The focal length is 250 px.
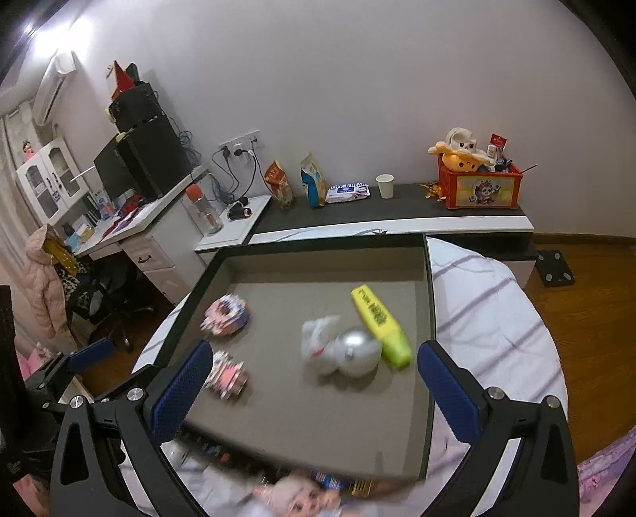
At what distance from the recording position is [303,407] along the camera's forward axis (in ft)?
0.68

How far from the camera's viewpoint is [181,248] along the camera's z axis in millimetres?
1015

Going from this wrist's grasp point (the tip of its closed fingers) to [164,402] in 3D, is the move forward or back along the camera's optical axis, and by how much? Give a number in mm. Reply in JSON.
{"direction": "back", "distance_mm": 68}

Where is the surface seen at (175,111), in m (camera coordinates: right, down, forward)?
(-0.725, -0.850, 0.928)

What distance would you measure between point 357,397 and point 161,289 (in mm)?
1278

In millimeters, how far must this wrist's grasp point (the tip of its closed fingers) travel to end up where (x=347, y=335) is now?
78

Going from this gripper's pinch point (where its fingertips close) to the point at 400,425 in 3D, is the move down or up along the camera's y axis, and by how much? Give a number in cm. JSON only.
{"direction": "down", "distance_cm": 9.4}

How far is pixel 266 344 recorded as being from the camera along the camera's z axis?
27.2cm

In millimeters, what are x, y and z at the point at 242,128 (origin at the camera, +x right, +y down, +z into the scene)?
(-334, -685, 986)

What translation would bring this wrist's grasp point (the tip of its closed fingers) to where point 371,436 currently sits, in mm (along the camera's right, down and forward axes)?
(48, 103, 42)

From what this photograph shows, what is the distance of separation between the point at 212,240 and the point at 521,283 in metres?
1.43

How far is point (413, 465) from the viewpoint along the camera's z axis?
0.461ft

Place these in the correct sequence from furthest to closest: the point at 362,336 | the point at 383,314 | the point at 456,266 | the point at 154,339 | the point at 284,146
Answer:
the point at 284,146 > the point at 154,339 > the point at 456,266 > the point at 383,314 > the point at 362,336

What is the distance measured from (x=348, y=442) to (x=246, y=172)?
1.24 meters

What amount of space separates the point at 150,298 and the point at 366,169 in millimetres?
1788

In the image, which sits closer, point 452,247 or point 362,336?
point 362,336

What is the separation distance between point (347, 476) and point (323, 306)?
7.64 inches

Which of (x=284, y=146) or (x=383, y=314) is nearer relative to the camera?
(x=383, y=314)

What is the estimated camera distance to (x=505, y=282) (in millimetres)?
224

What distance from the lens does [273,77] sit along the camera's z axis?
780 mm

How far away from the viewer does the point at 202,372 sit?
91mm

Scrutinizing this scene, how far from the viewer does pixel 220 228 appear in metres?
1.12

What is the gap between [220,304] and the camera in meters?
0.30

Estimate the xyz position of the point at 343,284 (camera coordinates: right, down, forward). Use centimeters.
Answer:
(3.8, 1.4, 30.2)

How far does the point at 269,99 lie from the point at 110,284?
154.5cm

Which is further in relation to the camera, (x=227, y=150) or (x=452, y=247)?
(x=227, y=150)

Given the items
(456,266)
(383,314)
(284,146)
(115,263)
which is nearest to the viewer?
(383,314)
